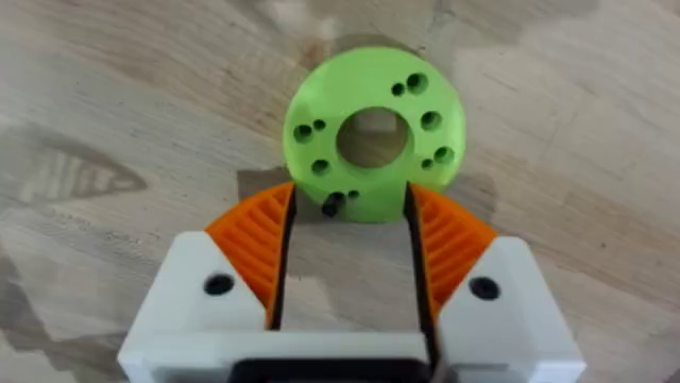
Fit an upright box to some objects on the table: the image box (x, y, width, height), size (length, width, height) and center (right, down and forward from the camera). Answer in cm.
1. green disc with holes: [284, 47, 181, 175], [8.6, 8.4, 2.2], [1.6, -2.9, 19.9] cm

